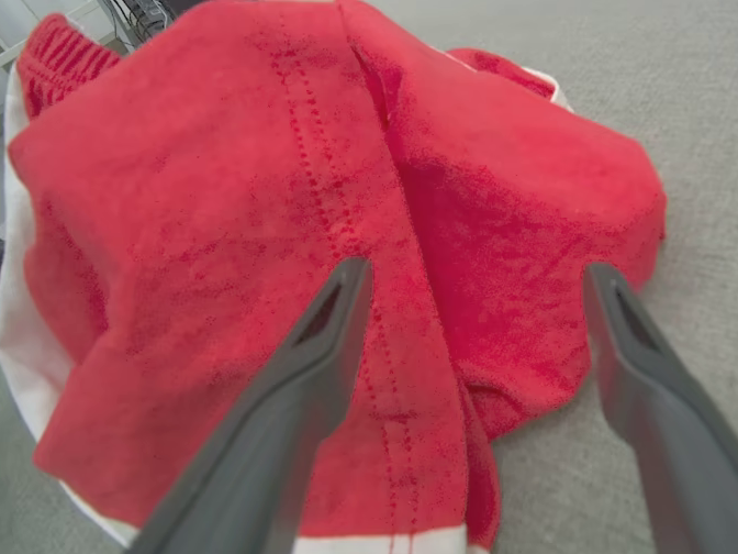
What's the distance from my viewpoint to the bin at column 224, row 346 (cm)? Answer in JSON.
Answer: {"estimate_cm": null}
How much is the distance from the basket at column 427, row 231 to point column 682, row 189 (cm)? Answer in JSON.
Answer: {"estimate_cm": null}
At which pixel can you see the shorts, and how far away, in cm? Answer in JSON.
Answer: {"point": [224, 188], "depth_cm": 12.4}
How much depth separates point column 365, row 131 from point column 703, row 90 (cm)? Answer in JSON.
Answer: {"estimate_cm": 6.9}
